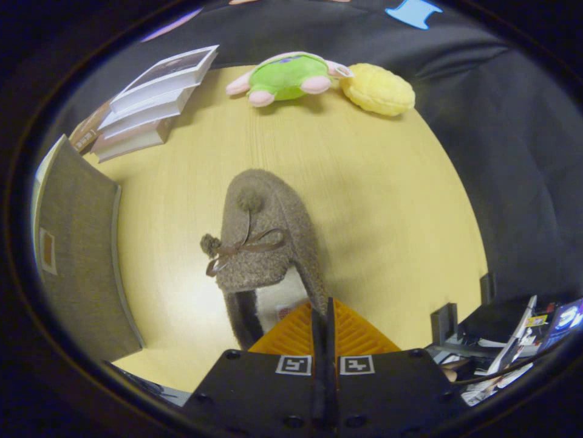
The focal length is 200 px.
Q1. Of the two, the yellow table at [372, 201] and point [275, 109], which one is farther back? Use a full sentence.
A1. Between the yellow table at [372, 201] and point [275, 109], the one lying at greater depth is point [275, 109].

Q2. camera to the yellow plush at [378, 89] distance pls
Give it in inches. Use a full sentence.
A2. The camera is separated from the yellow plush at [378, 89] by 11.2 in.

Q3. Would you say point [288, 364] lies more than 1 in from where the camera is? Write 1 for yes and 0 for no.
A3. 1

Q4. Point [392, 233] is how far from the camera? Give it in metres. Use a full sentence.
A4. The range from the camera to point [392, 233] is 0.254 m.

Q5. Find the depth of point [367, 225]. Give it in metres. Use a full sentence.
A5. The distance between the lens and point [367, 225] is 0.254 m.

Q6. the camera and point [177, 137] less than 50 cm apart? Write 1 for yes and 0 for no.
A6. 1

